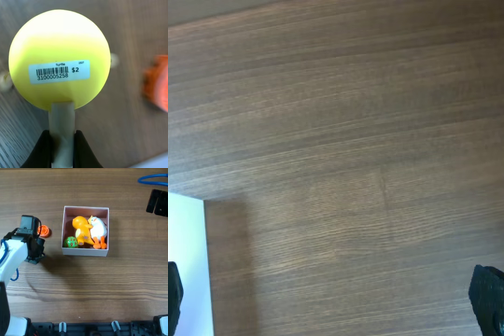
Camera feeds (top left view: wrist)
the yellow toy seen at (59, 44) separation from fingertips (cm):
5.7
